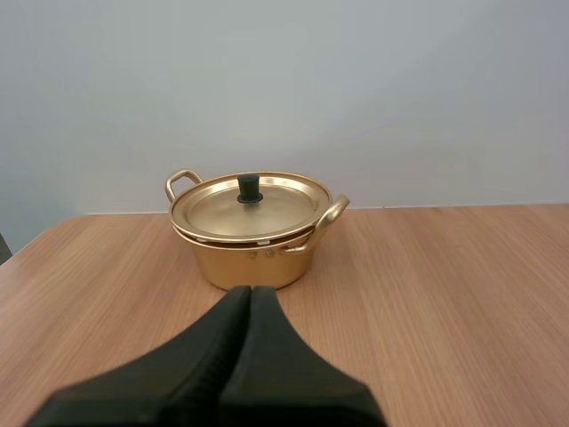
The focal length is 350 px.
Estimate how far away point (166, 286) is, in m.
0.363
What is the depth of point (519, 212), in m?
0.474
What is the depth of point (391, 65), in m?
0.414
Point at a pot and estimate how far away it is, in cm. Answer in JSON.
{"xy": [253, 226], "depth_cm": 31.6}
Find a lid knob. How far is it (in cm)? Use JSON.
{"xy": [247, 181], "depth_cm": 35.7}
